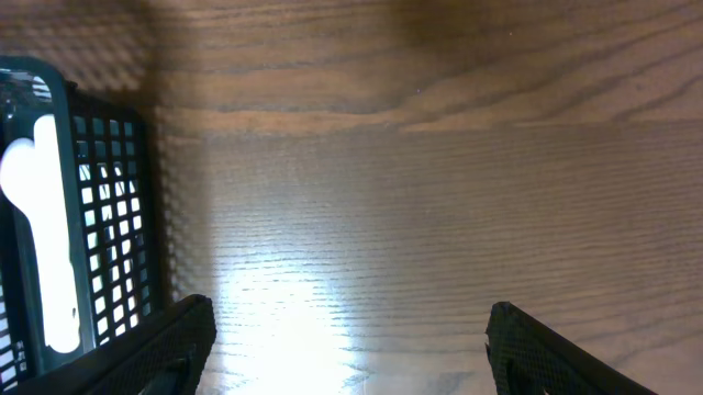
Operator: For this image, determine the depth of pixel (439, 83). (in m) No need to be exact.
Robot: around 0.24m
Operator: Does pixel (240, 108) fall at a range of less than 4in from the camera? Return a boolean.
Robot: false
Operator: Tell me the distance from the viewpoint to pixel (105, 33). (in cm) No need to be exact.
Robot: around 24cm
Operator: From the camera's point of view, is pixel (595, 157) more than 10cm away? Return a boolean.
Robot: true
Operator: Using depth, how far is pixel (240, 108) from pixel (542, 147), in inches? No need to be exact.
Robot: around 8in
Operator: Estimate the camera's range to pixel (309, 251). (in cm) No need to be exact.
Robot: around 26cm
